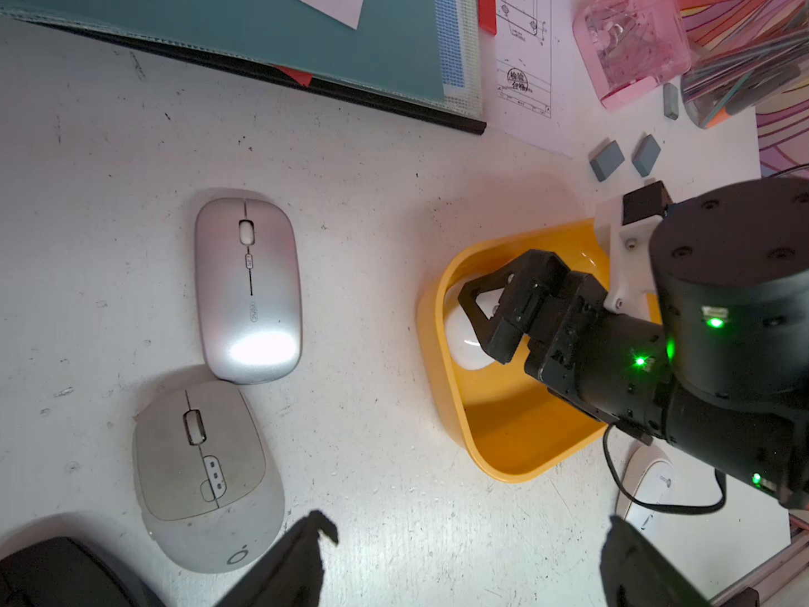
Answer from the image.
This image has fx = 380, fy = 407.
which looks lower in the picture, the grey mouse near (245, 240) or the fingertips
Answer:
the fingertips
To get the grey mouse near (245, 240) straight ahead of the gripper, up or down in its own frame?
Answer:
up
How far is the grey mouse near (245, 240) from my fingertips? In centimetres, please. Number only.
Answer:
21.6
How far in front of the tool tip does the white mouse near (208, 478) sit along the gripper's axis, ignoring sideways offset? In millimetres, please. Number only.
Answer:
86
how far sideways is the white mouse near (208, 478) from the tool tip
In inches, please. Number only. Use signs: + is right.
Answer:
-5.4
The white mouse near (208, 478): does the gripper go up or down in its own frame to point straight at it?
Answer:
down
